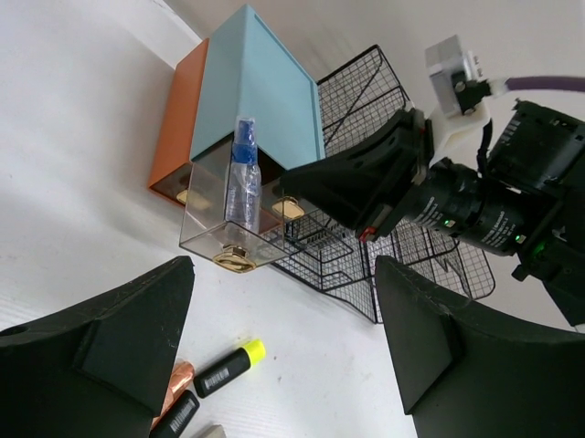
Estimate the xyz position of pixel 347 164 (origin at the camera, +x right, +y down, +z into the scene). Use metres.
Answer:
(0.043, -0.048, 0.291)

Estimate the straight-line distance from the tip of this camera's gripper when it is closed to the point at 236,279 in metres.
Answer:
0.337

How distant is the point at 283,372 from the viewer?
48.4 cm

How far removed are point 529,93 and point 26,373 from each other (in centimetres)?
90.0

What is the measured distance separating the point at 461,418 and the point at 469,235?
244mm

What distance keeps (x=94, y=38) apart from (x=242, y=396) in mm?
458

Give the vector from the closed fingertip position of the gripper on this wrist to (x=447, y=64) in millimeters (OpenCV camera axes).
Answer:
(100, -115, 69)

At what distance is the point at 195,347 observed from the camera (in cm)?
38.4

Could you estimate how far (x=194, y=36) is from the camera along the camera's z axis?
60.2 centimetres

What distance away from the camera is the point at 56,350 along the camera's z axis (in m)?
0.065

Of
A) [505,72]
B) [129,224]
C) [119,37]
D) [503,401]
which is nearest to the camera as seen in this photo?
[503,401]

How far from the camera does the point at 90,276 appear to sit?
32.0 centimetres

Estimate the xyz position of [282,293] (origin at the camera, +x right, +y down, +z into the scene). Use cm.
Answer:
(-1.9, 10.6, 54.7)

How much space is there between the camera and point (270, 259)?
340 millimetres

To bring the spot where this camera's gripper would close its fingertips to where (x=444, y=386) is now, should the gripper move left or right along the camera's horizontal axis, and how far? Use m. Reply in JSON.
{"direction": "right", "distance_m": 0.040}

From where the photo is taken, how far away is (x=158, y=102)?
47.2 cm

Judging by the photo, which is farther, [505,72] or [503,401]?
[505,72]

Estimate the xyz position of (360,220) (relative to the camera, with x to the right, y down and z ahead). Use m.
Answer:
(0.056, -0.003, 0.308)

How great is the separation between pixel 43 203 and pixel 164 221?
0.405 feet

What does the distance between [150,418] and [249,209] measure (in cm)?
21.3

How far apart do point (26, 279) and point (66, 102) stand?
0.619 ft

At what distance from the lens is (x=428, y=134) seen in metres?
0.261

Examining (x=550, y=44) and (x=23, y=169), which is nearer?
(x=23, y=169)

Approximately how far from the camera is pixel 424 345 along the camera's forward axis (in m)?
0.092

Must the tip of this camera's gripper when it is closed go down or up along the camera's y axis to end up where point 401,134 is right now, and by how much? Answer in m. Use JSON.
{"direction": "up", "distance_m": 0.082}

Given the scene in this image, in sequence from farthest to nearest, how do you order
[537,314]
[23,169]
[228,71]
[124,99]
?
1. [537,314]
2. [124,99]
3. [228,71]
4. [23,169]

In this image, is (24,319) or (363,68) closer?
(24,319)
